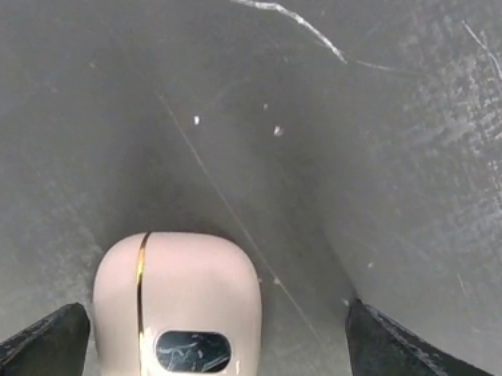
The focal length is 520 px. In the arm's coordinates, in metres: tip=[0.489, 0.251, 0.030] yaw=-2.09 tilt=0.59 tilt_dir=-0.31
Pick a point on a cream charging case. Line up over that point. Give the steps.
Cream charging case: at (179, 314)
Where the gripper would land: (217, 315)
Offset right in the picture: about -0.007 m
Offset up in the picture: about 0.008 m
Picture right, in the arm's axes = (cos(yaw), sin(yaw)) = (cos(-2.09), sin(-2.09)) = (-0.496, -0.868)
Picture up, in the arm's axes = (-sin(yaw), cos(yaw)) = (0.868, -0.496)
Move = offset right * picture right + offset up * picture up = -0.007 * (-0.496, -0.868) + 0.008 * (0.868, -0.496) = (0.010, 0.002) m
Goal = tip + move = (0.489, 0.251) + (0.010, 0.002) = (0.499, 0.253) m
Length of the move = sqrt(0.010^2 + 0.002^2) = 0.010 m
Lined up to begin with (within 0.02 m)? 0.010 < 0.02, so yes
